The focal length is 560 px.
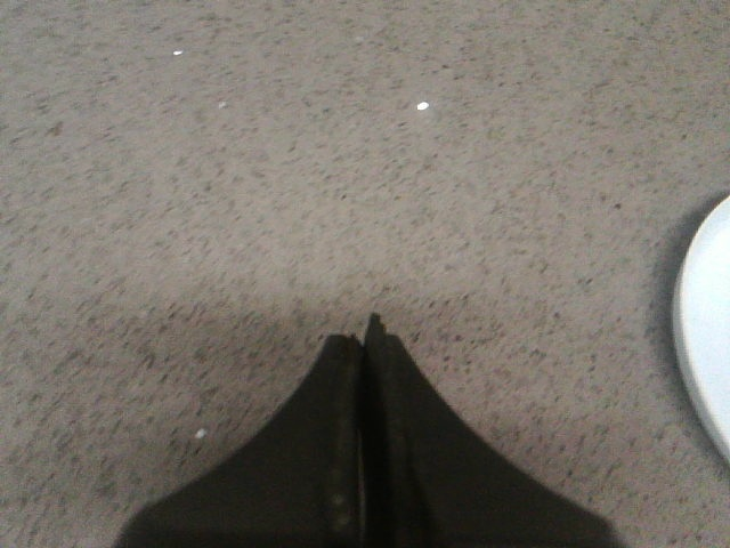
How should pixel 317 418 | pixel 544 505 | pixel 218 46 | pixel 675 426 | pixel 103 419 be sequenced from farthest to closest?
pixel 218 46, pixel 675 426, pixel 103 419, pixel 317 418, pixel 544 505

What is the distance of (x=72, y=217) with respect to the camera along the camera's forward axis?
246 mm

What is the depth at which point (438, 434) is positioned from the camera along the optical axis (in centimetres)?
8.0

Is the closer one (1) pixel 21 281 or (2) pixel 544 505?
(2) pixel 544 505

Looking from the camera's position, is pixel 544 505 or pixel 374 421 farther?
pixel 374 421

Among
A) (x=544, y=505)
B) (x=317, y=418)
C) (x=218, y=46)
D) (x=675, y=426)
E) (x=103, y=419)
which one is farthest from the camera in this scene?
(x=218, y=46)

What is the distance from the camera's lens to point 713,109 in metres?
0.314

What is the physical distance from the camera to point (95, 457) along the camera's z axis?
0.211m

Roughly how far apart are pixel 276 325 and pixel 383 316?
0.153 ft

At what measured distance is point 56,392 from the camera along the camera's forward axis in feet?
0.716

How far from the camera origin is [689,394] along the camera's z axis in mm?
247

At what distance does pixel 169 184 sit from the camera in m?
0.258

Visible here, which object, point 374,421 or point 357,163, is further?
point 357,163

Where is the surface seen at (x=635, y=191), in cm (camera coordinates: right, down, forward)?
(13.7, -2.9, 28.6)

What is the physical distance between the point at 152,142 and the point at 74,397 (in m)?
0.118

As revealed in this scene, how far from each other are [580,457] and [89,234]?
8.95 inches

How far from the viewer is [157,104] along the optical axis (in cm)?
27.4

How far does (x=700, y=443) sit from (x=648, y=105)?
0.578 ft

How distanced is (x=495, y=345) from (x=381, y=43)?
0.172 meters

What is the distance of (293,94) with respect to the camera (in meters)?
0.286

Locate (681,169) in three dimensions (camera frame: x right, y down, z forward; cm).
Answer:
(16.4, -4.1, 29.4)

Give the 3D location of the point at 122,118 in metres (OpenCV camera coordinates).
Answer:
(-0.116, -0.062, 0.269)

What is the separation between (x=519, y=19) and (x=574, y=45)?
0.034 m
